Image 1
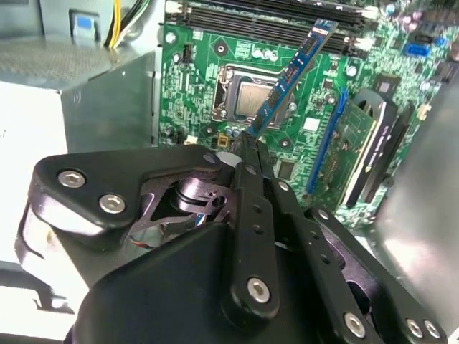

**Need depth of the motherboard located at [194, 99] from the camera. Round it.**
It's about 26 centimetres away.

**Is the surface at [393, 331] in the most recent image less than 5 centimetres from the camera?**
no

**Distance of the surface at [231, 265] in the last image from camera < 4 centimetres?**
no

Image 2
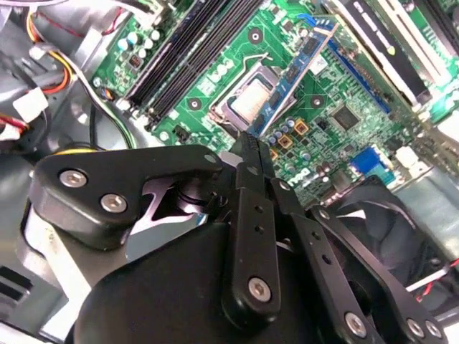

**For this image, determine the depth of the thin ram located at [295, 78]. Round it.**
17 centimetres.

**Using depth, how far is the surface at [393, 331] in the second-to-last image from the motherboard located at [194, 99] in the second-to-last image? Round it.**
They're about 23 centimetres apart.

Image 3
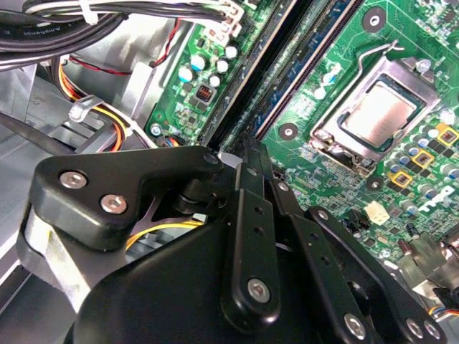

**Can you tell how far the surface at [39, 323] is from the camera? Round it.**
It's 17 centimetres away.

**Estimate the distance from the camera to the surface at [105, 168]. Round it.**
8 centimetres or so.

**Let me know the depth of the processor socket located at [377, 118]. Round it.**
It's about 17 centimetres away.

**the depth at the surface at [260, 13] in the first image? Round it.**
I'd say 22 centimetres.

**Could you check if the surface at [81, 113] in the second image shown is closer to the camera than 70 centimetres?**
yes

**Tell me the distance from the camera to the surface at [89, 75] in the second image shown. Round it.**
About 24 centimetres.

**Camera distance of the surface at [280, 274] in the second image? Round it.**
About 8 centimetres from the camera.

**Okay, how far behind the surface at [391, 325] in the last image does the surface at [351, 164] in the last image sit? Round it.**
The surface at [351, 164] in the last image is farther by 11 centimetres.

